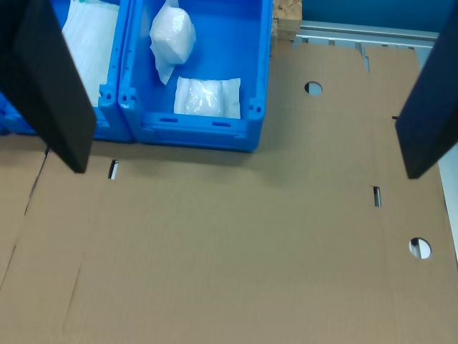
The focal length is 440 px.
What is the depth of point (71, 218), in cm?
49.1
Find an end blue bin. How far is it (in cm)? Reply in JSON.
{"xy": [232, 28], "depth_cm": 61.0}
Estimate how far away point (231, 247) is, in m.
0.484
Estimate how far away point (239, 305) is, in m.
0.453
